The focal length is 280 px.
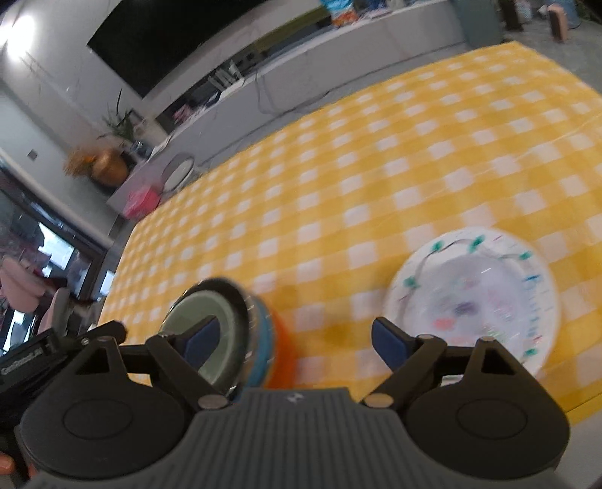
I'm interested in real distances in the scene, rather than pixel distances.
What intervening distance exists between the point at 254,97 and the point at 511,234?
170.4cm

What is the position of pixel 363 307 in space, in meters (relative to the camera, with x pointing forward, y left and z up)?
(0.265, -0.065, -0.052)

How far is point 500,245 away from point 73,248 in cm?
306.9

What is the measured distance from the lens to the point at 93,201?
227.6cm

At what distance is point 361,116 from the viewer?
443 mm

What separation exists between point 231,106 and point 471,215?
5.645 ft

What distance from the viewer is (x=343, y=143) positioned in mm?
424

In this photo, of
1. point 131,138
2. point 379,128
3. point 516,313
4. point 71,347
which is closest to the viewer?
point 71,347

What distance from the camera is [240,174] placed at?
1.825ft

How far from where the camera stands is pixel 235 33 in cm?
138.0

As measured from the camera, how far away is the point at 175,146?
71.26 inches

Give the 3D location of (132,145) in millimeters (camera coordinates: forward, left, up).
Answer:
(1897, 1333, 878)

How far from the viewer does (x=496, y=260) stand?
0.205 meters

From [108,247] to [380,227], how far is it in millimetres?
2858

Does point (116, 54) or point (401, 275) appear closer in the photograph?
point (401, 275)

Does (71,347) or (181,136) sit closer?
(71,347)

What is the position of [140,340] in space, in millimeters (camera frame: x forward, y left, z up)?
(448, 287, -161)

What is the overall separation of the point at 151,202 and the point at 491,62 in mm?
2279

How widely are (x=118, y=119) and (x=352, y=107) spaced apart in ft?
7.086

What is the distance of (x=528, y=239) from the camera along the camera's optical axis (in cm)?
19.8

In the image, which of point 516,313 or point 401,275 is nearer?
point 516,313

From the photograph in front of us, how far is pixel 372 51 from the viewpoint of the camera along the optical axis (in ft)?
4.201

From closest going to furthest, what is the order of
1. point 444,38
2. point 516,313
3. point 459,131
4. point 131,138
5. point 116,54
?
point 516,313
point 459,131
point 444,38
point 116,54
point 131,138
